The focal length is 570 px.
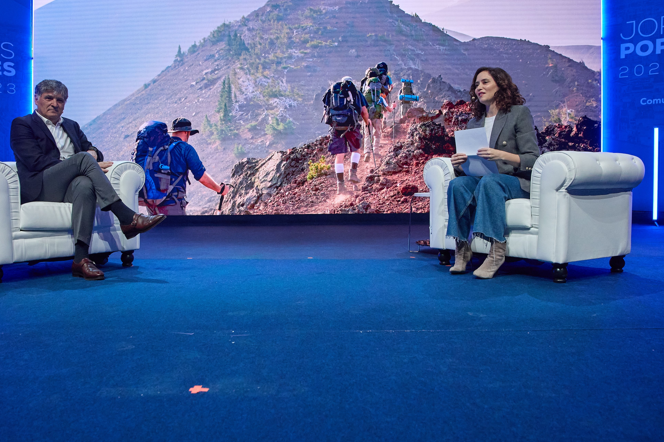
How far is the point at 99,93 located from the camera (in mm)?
6798

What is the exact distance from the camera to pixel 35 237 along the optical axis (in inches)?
117

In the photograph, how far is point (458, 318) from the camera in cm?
206

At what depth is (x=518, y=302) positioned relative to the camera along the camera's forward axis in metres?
2.35

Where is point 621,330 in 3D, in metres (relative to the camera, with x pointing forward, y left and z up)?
(1.90, -0.93, -0.35)

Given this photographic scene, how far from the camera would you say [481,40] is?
683 cm

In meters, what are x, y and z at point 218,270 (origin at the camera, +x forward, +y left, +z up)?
(3.20, 0.65, -0.28)

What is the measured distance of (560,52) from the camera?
268 inches

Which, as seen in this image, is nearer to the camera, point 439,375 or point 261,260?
point 439,375

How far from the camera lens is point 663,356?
1.62 m

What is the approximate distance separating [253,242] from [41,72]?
3.97 meters

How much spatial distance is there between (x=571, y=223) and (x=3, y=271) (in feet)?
10.2

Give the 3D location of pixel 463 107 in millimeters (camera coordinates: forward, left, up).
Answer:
(6847, -1558, 1356)

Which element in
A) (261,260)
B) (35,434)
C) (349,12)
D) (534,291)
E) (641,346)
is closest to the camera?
(35,434)

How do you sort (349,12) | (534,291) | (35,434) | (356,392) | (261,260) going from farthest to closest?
(349,12), (261,260), (534,291), (356,392), (35,434)

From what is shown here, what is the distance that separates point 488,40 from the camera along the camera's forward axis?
22.4ft

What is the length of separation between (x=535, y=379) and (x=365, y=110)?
5572 millimetres

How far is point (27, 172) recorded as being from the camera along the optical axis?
2.97m

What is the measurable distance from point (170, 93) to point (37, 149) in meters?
4.00

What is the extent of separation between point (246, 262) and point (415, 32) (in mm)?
4388

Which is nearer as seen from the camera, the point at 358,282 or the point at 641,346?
the point at 641,346

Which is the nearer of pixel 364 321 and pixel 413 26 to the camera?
pixel 364 321

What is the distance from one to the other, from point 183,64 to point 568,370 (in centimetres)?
628
